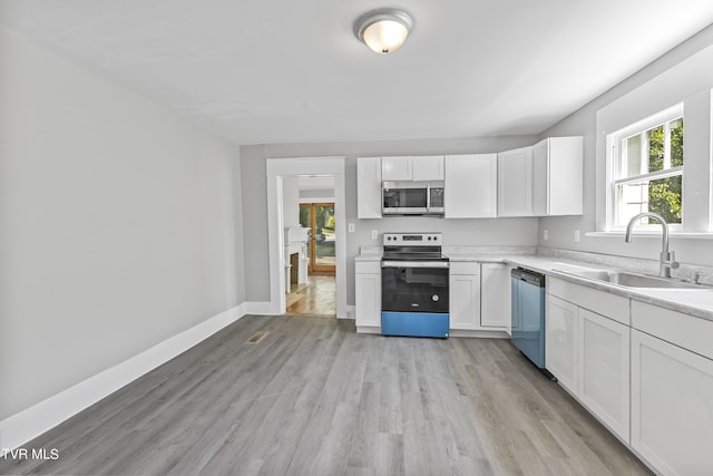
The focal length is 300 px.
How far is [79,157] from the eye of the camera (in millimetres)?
2066

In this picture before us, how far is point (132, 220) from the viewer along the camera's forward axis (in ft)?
8.09

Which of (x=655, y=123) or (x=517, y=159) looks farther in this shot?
(x=517, y=159)

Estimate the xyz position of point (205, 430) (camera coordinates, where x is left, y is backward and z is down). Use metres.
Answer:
(0.92, -1.84, 1.17)

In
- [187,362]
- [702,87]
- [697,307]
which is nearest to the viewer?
[697,307]

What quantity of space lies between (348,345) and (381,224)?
1578 mm

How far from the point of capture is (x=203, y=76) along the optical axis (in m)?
2.24

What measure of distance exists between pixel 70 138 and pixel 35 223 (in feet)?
2.00

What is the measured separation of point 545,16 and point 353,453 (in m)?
2.56

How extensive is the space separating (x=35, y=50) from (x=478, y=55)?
2.74m

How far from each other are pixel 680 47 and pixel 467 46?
1.34 m

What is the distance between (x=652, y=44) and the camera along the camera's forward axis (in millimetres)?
1866

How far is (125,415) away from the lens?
200 cm

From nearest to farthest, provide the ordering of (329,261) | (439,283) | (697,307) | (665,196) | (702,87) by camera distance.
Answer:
(697,307) → (702,87) → (665,196) → (439,283) → (329,261)

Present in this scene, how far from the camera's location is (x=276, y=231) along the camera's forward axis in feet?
13.5

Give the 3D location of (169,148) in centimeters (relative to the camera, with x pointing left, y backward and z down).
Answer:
(179, -290, -86)

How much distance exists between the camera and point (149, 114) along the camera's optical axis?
265 cm

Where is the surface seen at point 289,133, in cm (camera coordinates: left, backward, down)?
(80, -360, -125)

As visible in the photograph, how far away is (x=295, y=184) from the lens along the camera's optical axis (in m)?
6.57

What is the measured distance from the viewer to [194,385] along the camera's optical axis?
2.38 m

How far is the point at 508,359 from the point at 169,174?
12.0 feet

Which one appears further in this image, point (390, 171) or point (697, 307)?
point (390, 171)

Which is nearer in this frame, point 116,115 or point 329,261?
point 116,115
